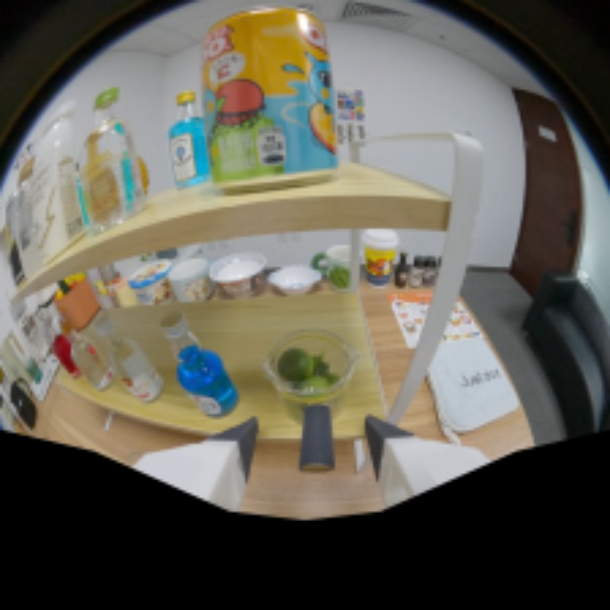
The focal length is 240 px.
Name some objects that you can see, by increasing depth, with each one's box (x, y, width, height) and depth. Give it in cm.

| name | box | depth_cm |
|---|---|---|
| blue glass bottle | [169, 90, 41, 98] | 13.6 |
| green lime | [278, 349, 35, 32] | 15.3 |
| clear glass bottle | [161, 313, 79, 104] | 15.5 |
| clear glass bottle | [93, 313, 70, 90] | 16.7 |
| white drawstring pouch | [428, 338, 92, 106] | 31.1 |
| green and white mug | [310, 245, 41, 46] | 56.0 |
| clear glass bottle | [408, 256, 17, 33] | 56.3 |
| white bowl | [210, 251, 57, 46] | 59.7 |
| white bowl | [270, 264, 51, 33] | 60.9 |

